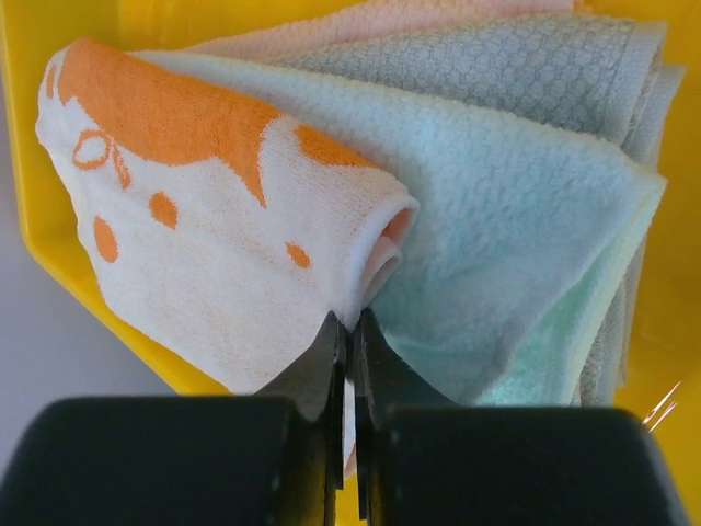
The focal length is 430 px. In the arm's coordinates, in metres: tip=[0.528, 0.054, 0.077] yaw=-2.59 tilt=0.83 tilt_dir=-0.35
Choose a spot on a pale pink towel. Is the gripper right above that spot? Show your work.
Pale pink towel: pixel (376, 19)
Going straight down, the gripper lands at: (352, 318)
Offset right in the picture ≈ -0.006 m (measured parallel to the ground, though from here the point appears right of the landing spot)
Offset up in the picture ≈ 0.100 m
Picture right, in the arm's axes = (cos(yaw), sin(yaw)) = (cos(-2.59), sin(-2.59)) = (-0.852, -0.524)
Picture up, in the arm's axes = (-sin(yaw), cos(yaw)) = (0.524, -0.852)
Move = offset right × picture right + offset up × picture up = -0.006 × (-0.852, -0.524) + 0.100 × (0.524, -0.852) = (0.058, -0.082) m
New position = tip + move = (0.528, 0.054) + (0.058, -0.082) = (0.586, -0.028) m
Distance to move = √(0.058² + (-0.082)²) = 0.100 m
Lined up (within 0.02 m)? 0.100 ≥ 0.02, so no
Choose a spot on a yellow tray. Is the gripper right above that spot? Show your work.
Yellow tray: pixel (665, 356)
Going straight down, the gripper lands at: (352, 318)
Offset right in the picture ≈ 0.093 m
Offset up in the picture ≈ -0.014 m
Picture right, in the arm's axes = (cos(yaw), sin(yaw)) = (cos(-2.59), sin(-2.59)) = (-0.852, -0.524)
Picture up, in the arm's axes = (-sin(yaw), cos(yaw)) = (0.524, -0.852)
Move = offset right × picture right + offset up × picture up = 0.093 × (-0.852, -0.524) + (-0.014) × (0.524, -0.852) = (-0.087, -0.037) m
New position = tip + move = (0.528, 0.054) + (-0.087, -0.037) = (0.441, 0.017) m
Distance to move = √((-0.087)² + (-0.037)²) = 0.095 m
Lined up (within 0.02 m)? 0.095 ≥ 0.02, so no
